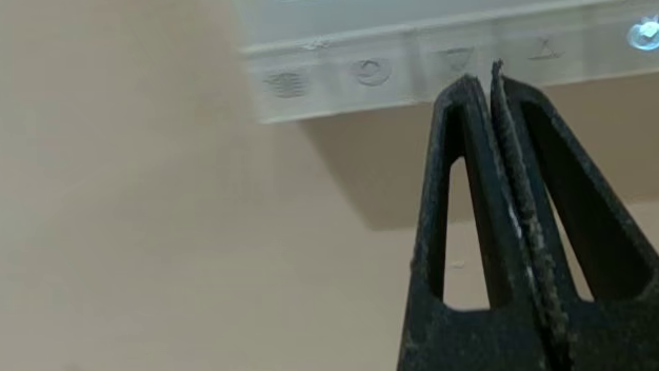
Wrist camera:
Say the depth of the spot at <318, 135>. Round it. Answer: 15 cm.
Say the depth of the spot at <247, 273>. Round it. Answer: 18 cm.
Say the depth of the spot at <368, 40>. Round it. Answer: 12 cm.
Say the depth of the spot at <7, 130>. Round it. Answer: 16 cm.
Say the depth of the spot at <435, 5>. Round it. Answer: 11 cm.
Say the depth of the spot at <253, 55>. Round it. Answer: 12 cm.
